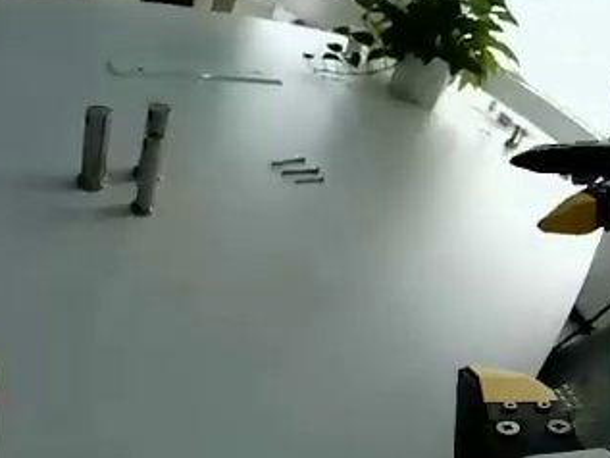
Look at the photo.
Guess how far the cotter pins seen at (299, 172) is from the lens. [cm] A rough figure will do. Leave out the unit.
43
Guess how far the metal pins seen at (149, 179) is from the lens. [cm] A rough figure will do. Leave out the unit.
28
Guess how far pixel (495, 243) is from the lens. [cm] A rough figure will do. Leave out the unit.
48
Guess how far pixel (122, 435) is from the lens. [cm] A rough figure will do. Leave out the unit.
16
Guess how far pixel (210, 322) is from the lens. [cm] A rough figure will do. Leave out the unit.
24
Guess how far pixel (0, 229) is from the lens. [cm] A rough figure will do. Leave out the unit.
21
